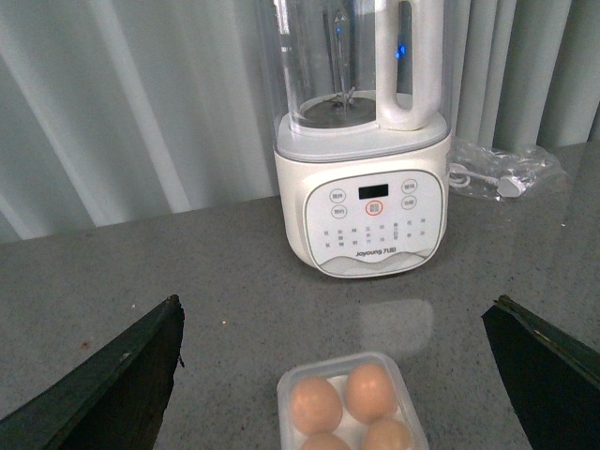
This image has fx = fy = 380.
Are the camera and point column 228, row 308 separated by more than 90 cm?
No.
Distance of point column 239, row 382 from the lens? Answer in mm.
373 mm or so.
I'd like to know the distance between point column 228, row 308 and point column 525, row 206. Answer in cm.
Roughly 46 cm in a straight line.
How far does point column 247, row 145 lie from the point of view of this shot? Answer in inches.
25 in or so.
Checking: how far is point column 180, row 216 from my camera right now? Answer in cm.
69 cm.
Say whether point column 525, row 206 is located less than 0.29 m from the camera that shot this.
No.
